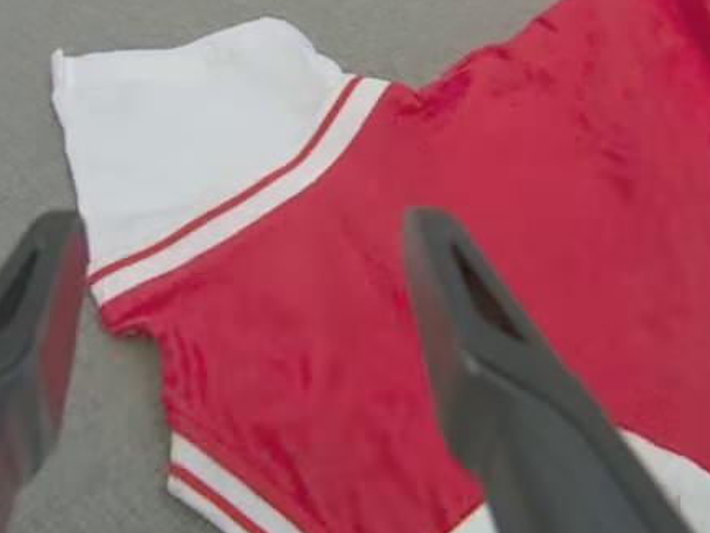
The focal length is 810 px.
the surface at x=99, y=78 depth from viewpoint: 328 mm.
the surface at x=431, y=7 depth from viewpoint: 409 mm.
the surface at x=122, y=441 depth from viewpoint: 247 mm.
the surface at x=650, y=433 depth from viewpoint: 291 mm.
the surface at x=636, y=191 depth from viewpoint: 354 mm.
